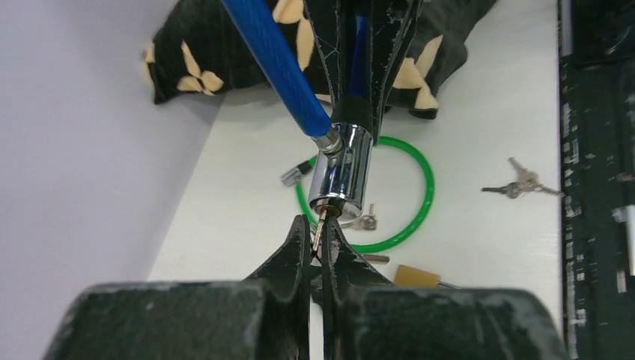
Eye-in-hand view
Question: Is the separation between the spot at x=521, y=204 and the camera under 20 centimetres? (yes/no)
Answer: no

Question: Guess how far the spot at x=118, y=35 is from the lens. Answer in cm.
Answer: 66.0 centimetres

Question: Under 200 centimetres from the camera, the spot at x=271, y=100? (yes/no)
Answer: yes

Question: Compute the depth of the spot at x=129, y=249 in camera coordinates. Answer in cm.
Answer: 67.6 centimetres

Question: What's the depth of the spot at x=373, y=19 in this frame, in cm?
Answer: 14.2 centimetres

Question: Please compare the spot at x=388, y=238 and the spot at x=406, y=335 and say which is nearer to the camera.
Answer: the spot at x=406, y=335

